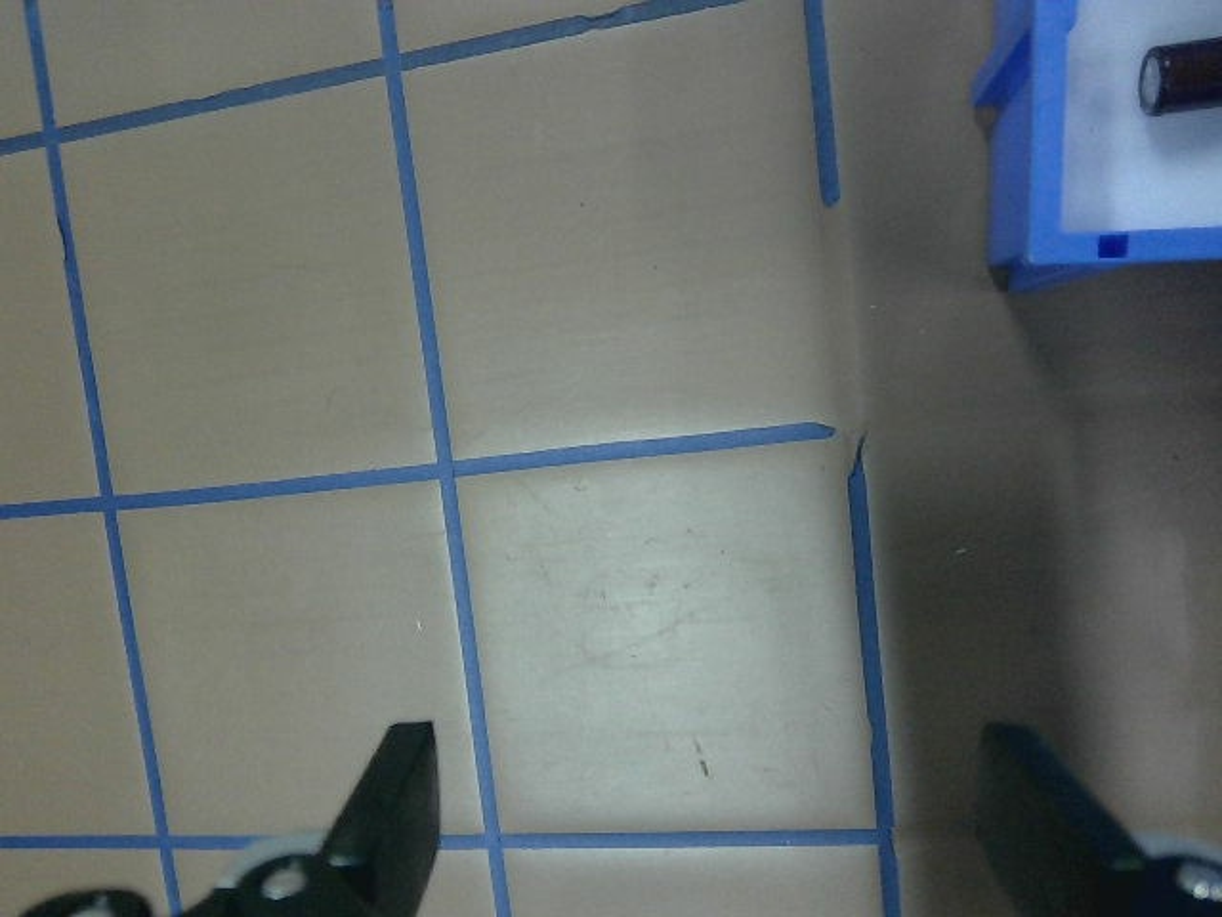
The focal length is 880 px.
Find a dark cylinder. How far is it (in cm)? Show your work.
Pixel: (1180, 75)
Endpoints: (1176, 45), (1186, 110)
Span in pixels = √((1186 − 1176)² + (110 − 45)²) = 66 px
Physical span ≈ 3.0 cm
Depth = focal length × physical span / span in pixels = 880 × 3.0 / 66 = 40.0 cm
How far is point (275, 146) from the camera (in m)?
0.545
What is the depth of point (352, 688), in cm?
57.3
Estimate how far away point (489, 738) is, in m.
0.557
